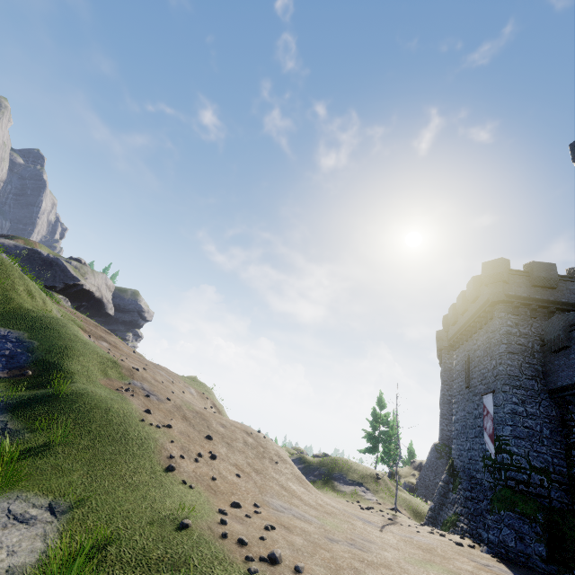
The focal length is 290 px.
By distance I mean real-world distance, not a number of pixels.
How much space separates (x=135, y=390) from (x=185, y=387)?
869 centimetres

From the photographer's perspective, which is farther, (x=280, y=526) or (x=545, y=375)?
(x=545, y=375)

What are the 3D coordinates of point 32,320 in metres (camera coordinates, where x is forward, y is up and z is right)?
(17.44, -1.99, -15.45)

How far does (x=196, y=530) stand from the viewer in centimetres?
662

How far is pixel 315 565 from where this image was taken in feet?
21.2

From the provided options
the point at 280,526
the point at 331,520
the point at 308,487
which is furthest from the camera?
the point at 308,487

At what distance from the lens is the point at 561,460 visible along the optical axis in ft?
50.5

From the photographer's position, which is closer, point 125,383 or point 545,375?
point 125,383

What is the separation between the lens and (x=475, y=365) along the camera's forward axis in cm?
2220

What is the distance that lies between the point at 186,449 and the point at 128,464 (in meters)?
2.87

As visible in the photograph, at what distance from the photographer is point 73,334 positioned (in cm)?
1747

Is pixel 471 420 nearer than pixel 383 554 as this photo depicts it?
No

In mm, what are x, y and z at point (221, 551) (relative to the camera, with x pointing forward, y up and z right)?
(6070, -5568, -1394)

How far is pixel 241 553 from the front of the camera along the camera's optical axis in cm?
609

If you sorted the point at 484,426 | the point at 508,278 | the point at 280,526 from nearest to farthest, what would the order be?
1. the point at 280,526
2. the point at 484,426
3. the point at 508,278

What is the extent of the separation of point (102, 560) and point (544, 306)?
2487 cm

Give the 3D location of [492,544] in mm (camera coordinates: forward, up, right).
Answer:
(13898, -12443, 9924)

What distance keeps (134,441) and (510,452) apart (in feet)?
62.7

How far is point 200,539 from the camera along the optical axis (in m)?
6.32

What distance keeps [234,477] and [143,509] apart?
4.81m

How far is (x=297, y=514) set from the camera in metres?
10.1

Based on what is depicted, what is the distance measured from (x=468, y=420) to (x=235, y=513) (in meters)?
20.8

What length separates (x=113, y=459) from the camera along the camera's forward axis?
8.49 meters
